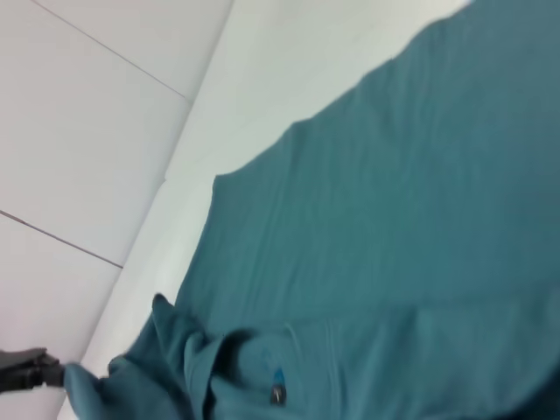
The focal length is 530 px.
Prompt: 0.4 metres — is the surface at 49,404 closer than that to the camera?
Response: nope

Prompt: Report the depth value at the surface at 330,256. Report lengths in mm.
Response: Roughly 413 millimetres from the viewpoint.

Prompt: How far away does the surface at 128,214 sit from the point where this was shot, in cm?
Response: 100.7 centimetres or so.

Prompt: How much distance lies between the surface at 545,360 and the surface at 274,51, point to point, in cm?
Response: I'd say 67.0 centimetres.

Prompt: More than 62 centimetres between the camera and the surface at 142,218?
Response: yep

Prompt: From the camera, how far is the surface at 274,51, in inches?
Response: About 32.0 inches from the camera.

